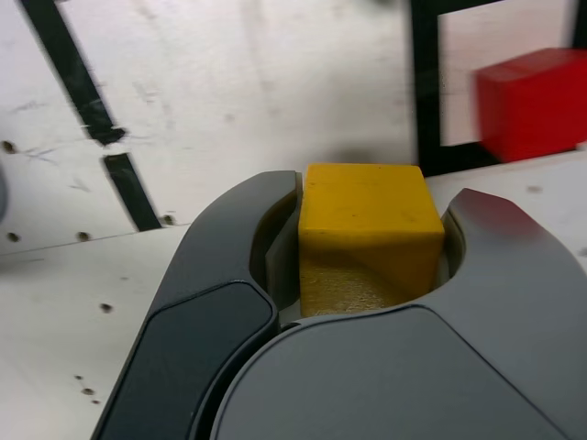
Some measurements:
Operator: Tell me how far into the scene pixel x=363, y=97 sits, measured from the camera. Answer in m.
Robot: 0.191
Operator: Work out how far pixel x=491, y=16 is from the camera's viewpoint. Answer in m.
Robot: 0.169
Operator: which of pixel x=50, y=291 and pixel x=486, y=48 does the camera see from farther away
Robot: pixel x=50, y=291
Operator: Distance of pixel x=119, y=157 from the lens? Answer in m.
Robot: 0.217
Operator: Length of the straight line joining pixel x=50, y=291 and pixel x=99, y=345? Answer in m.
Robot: 0.061
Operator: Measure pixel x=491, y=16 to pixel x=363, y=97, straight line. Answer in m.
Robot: 0.068
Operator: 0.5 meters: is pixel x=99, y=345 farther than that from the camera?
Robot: no
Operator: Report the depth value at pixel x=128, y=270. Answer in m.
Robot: 0.260
